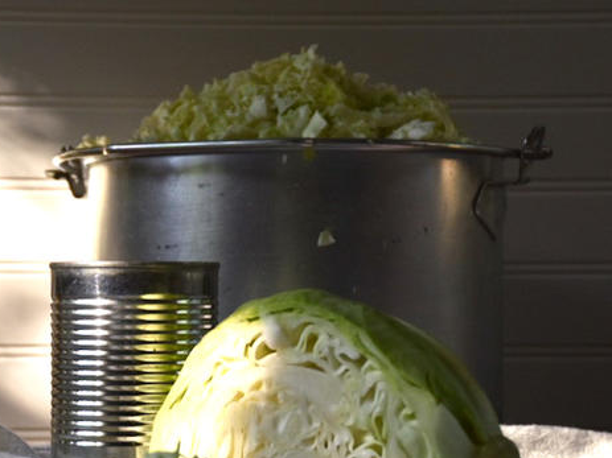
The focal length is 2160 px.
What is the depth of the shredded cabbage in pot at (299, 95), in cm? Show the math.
Endpoints: (133, 134), (460, 131)
Real span ≈ 19.3 cm
Apparent span = sqrt((460 - 133)^2 + (134 - 131)^2) = 327 px
Depth = focal length * real span / apparent span = 2160 * 19.3 / 327 = 127.5 cm
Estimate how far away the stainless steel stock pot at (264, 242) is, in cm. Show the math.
Endpoints: (47, 170), (503, 268)
Real span ≈ 27.1 cm
Apparent span = sqrt((503 - 47)^2 + (268 - 170)^2) = 466 px
Depth = focal length * real span / apparent span = 2160 * 27.1 / 466 = 125.6 cm
